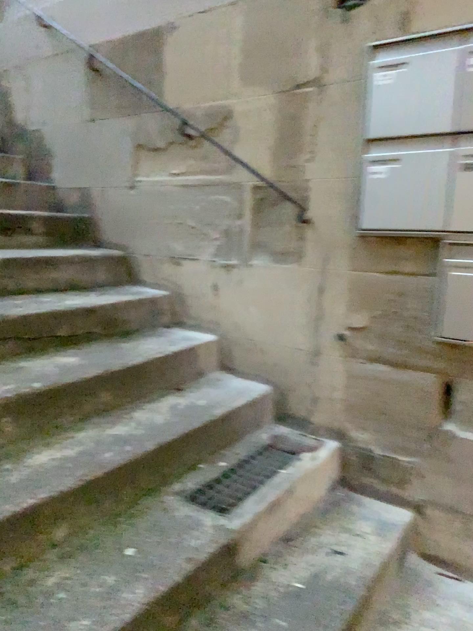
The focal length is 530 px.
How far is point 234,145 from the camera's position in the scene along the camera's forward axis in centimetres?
217

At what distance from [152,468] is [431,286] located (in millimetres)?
1078

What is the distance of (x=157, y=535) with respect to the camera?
53.9 inches

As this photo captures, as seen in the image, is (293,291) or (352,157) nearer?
(352,157)

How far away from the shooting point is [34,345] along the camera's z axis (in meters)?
1.91

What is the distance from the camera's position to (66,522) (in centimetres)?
132

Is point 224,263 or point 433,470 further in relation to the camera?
point 224,263

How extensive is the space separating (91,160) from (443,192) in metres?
1.82

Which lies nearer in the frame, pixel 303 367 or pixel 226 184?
pixel 303 367

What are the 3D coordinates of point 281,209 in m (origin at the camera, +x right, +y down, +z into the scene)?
(0.18, -0.39, 2.05)

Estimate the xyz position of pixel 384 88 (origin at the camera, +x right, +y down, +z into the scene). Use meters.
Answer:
(0.50, -0.73, 1.75)

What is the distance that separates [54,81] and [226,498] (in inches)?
97.3

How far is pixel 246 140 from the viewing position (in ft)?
6.97

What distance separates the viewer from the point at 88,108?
2.68 metres

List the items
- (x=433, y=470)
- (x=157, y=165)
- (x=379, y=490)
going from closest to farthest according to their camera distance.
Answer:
(x=433, y=470) → (x=379, y=490) → (x=157, y=165)

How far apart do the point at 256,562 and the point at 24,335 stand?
1107 mm

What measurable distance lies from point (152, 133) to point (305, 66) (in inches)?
32.4

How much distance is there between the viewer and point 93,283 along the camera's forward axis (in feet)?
7.87

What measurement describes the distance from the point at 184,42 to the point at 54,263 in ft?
3.70

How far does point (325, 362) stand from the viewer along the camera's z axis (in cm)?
200

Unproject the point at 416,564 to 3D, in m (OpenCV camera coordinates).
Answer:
(0.61, 0.86, 1.78)

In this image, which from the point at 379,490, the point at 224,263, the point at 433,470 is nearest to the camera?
the point at 433,470

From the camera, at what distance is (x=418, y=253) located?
1.74m
